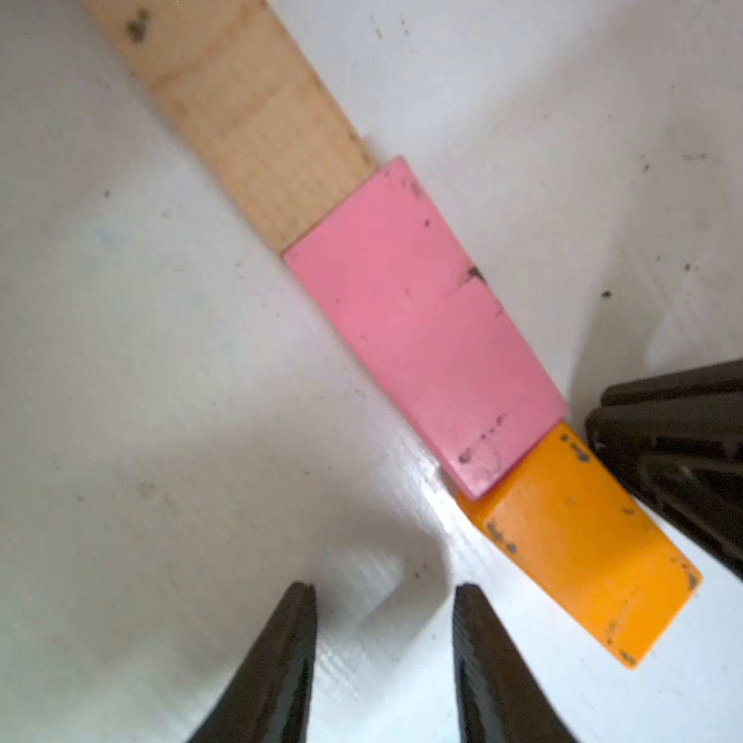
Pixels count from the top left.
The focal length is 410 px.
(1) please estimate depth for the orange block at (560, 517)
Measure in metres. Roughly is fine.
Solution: Close to 0.09 metres.
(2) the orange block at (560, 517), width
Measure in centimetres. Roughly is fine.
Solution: Just about 3 centimetres.
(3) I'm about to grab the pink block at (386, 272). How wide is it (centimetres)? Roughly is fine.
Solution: Around 3 centimetres, I'd say.
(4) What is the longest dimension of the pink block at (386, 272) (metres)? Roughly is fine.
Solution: Best guess, 0.06 metres.
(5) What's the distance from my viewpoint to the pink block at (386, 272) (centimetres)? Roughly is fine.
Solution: Looks like 8 centimetres.
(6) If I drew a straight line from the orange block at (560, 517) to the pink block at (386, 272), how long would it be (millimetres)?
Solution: 62 millimetres or so.
